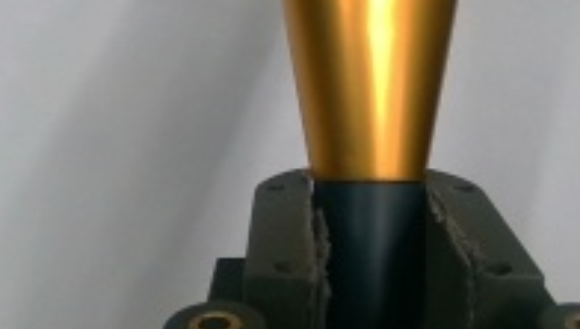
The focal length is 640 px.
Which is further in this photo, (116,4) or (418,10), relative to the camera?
(116,4)

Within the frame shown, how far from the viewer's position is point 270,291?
6.9 cm

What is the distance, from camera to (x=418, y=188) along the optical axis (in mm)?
83

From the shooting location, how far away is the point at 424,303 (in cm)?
8.4

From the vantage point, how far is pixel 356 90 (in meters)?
0.081

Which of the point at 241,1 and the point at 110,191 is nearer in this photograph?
the point at 110,191

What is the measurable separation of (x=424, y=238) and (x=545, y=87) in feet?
0.526

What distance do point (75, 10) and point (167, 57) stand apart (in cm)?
4.0

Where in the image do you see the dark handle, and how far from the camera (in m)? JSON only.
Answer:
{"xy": [368, 318], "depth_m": 0.082}

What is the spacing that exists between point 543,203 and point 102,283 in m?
0.138

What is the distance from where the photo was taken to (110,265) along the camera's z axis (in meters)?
0.190

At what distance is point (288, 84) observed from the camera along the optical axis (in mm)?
220

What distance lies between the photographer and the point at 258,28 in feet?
0.756

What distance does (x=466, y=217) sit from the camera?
0.079 meters

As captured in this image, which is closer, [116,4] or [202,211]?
[202,211]

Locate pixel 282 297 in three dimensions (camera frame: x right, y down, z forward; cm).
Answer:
(-0.1, 1.4, 6.9)

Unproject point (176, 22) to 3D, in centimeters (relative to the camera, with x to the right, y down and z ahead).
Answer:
(-4.0, -5.0, 23.0)

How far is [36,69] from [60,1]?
0.098 feet
